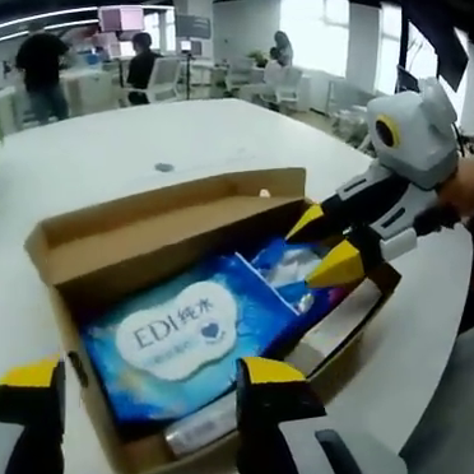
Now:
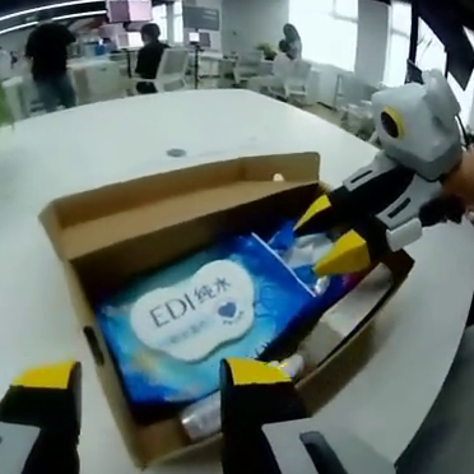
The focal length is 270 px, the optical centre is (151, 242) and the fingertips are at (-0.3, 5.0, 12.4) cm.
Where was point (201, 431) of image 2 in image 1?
[186, 447]
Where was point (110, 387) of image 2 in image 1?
[94, 407]
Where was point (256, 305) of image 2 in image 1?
[239, 324]
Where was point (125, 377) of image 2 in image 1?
[110, 396]
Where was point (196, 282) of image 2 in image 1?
[180, 303]
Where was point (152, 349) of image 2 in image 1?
[137, 369]
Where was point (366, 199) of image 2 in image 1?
[360, 208]
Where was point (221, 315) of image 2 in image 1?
[204, 335]
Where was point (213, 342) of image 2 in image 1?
[196, 362]
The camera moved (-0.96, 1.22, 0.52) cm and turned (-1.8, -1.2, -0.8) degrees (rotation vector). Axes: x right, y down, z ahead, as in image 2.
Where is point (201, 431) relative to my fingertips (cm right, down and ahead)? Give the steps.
Same point in image 1: (186, 447)
Lens distortion: too large to triangulate
Estimated depth ≈ 15.0 cm
Right of the camera ≈ 3.5 cm
Down from the camera ≈ 13.0 cm
From the fingertips = (right, down, depth) − fingertips = (3.5, 13.0, 15.0) − (-0.3, 5.0, 12.4) = (3.8, 8.0, 2.6) cm
Would closing now pinch that exact spot? no
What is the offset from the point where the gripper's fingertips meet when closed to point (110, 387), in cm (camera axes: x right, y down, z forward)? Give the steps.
Same point in image 1: (94, 407)
Lens distortion: too large to triangulate
Estimated depth ≈ 13.5 cm
Right of the camera ≈ -2.3 cm
Down from the camera ≈ 8.2 cm
From the fingertips = (right, down, depth) − fingertips = (-2.3, 8.2, 13.5) − (-0.3, 5.0, 12.4) = (-2.0, 3.2, 1.1) cm
Would closing now pinch that exact spot? no
